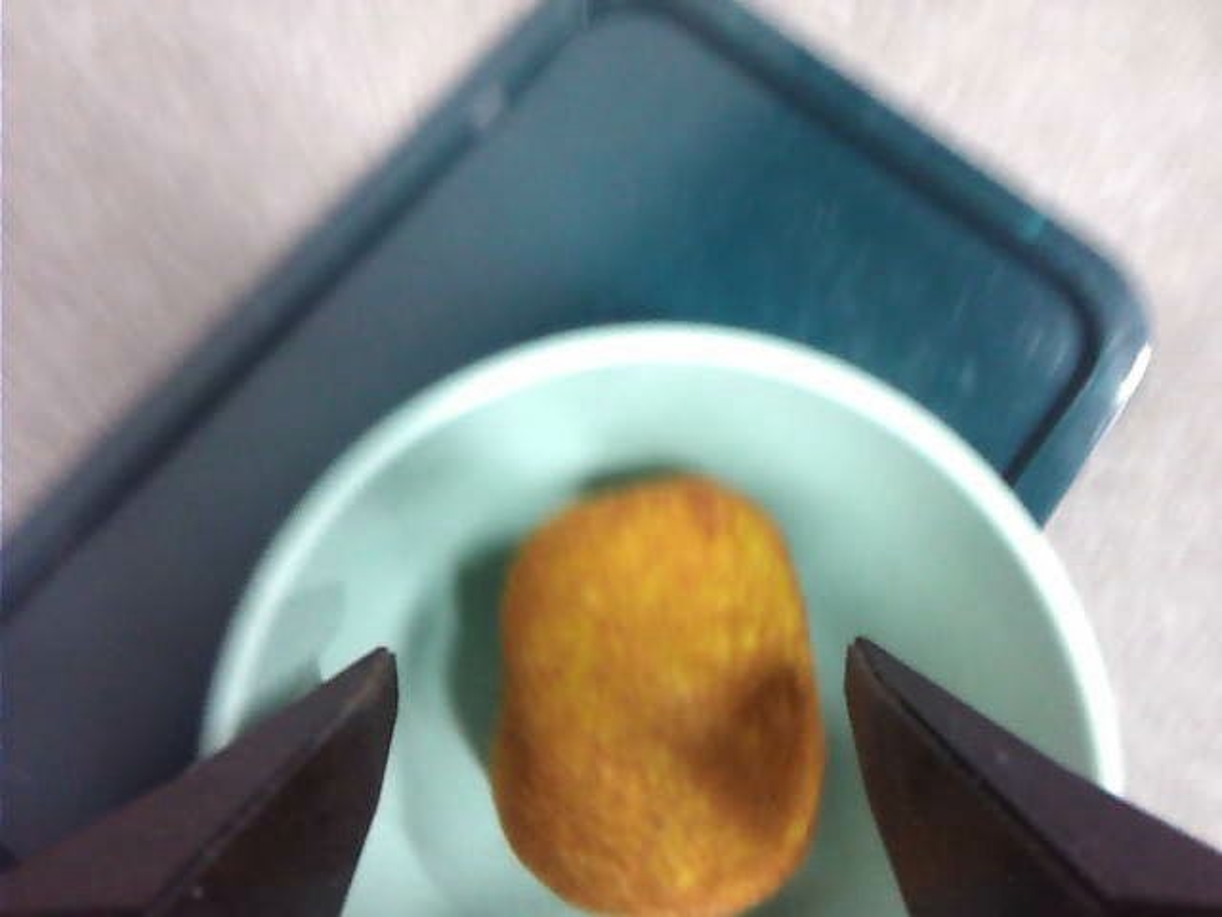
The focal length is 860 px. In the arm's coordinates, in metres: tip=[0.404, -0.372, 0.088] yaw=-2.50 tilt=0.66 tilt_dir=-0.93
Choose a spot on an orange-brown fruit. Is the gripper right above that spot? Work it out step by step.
Orange-brown fruit: pixel (659, 696)
Where the gripper would land: (632, 671)
Error right in the image ≈ 0.005 m
Error up in the image ≈ -0.004 m
Image right, in the arm's axes = (cos(yaw), sin(yaw)) = (cos(-2.50), sin(-2.50)) = (-0.801, -0.598)
Image up, in the arm's axes = (-sin(yaw), cos(yaw)) = (0.598, -0.801)
Move = error right × image right + error up × image up = 0.005 × (-0.801, -0.598) + (-0.004) × (0.598, -0.801) = (-0.006, 0.000) m
Target = tip + move = (0.404, -0.372) + (-0.006, 0.000) = (0.398, -0.372) m
Distance to move = √((-0.006)² + 0.000²) = 0.006 m
Lined up (within 0.02 m)? 0.006 < 0.02, so yes
